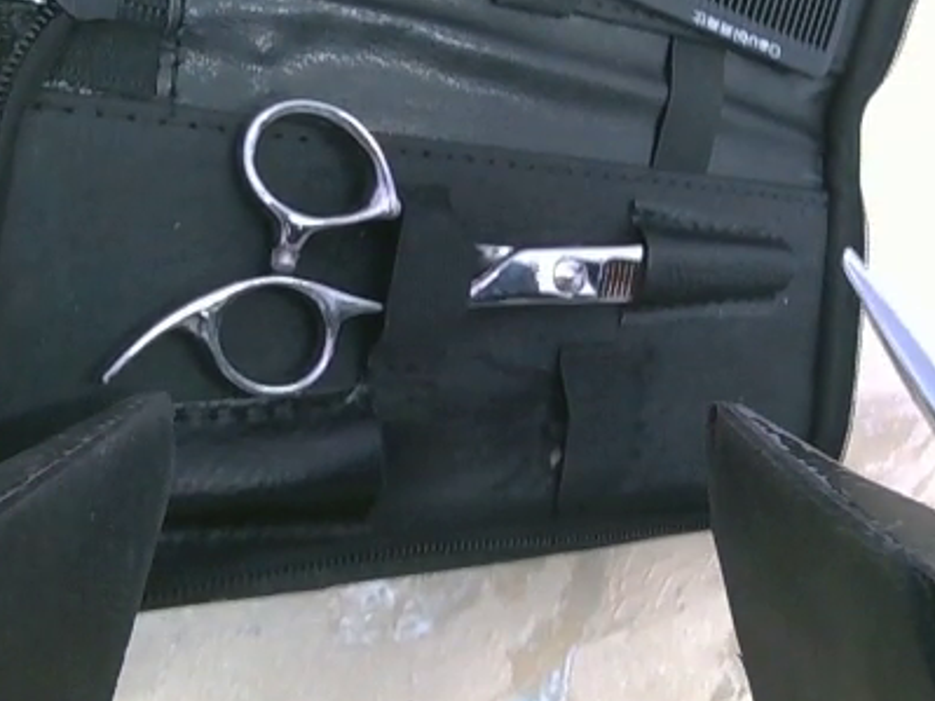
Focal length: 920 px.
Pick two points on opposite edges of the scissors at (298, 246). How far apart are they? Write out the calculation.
Real span ≈ 5.4 cm
Opposite edges: (223, 376), (367, 127)
Span in pixels = sqrt((367 - 223)^2 + (376 - 127)^2) = 288 px
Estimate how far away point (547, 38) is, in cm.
20.0
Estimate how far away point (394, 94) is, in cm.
18.3
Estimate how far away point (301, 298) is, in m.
0.174
